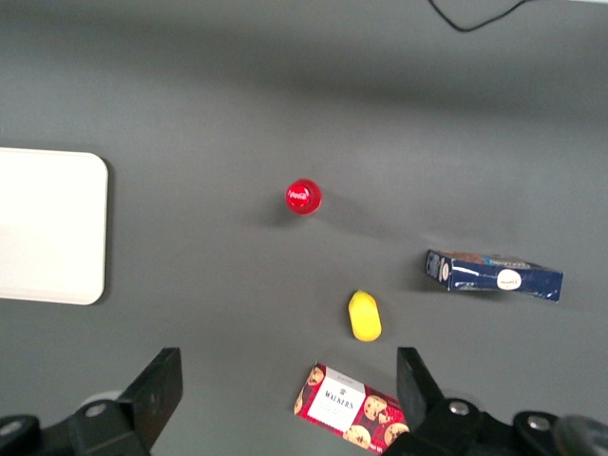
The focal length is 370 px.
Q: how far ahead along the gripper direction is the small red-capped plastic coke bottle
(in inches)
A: 14.0 in
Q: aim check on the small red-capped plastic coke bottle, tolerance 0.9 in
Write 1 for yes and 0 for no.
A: 0
